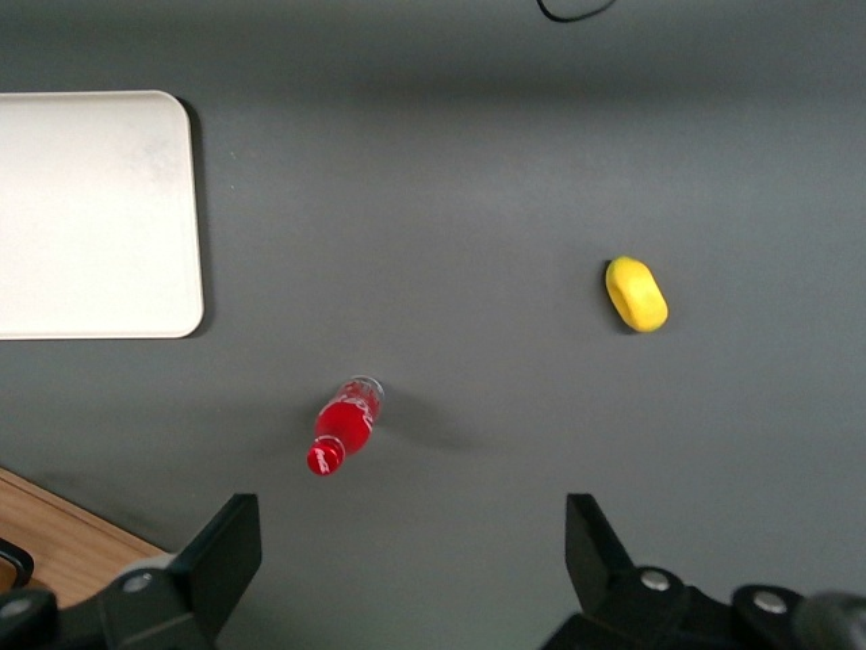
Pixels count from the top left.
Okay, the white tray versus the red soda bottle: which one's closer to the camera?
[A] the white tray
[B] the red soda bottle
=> [B]
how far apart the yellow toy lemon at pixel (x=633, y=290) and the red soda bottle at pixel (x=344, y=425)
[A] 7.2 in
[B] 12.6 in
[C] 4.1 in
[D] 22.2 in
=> [B]
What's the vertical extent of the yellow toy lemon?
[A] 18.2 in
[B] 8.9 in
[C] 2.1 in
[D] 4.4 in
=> [C]
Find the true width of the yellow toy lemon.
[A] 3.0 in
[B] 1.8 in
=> [B]
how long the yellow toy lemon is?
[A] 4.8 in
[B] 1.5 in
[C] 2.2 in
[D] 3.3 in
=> [D]
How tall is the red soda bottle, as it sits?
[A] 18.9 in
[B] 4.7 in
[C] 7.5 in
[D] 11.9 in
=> [C]
